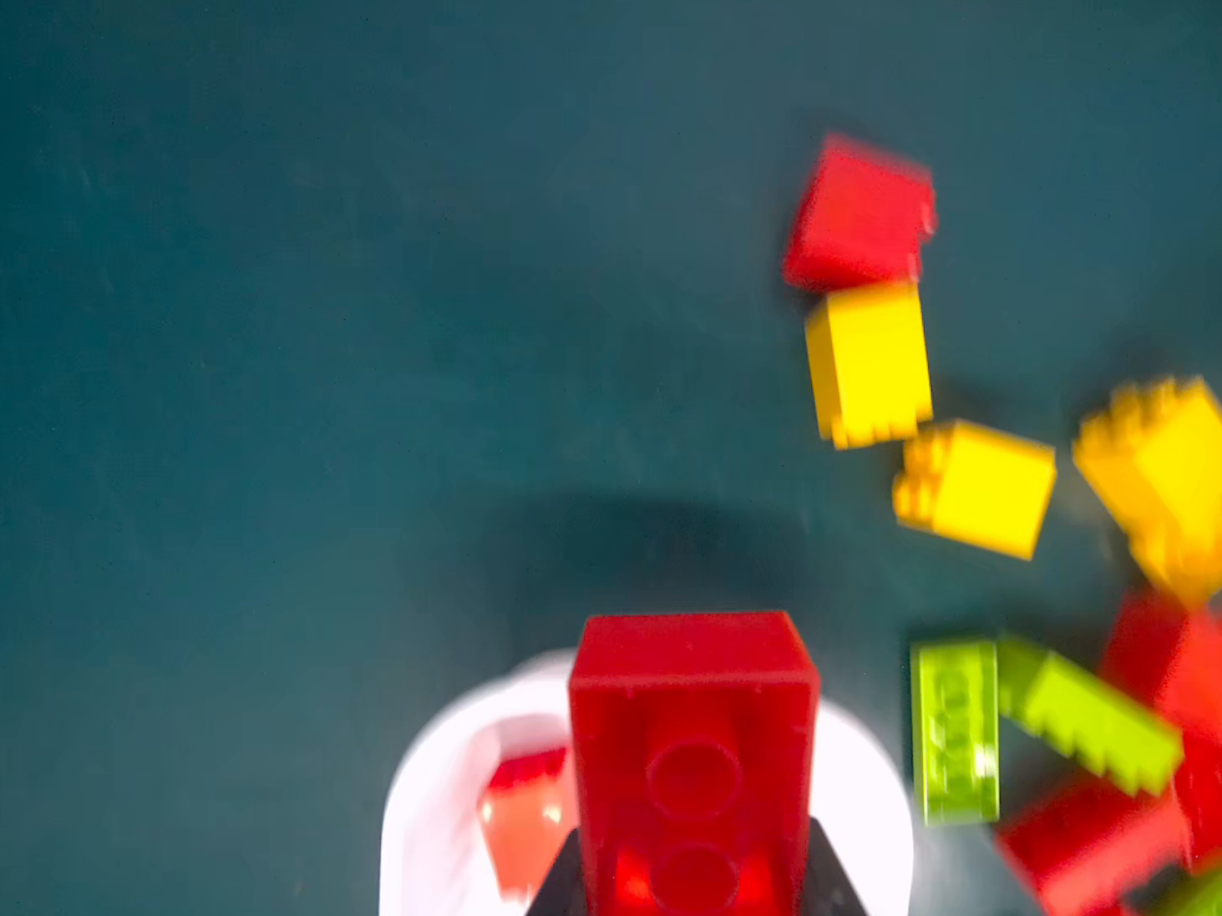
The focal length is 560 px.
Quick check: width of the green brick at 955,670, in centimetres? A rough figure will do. about 4 centimetres
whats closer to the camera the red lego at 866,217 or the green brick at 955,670 the red lego
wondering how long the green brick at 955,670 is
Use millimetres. about 69 millimetres
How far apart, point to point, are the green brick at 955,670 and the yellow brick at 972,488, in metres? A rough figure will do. about 0.07 metres
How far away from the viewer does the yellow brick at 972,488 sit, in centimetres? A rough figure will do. about 20 centimetres
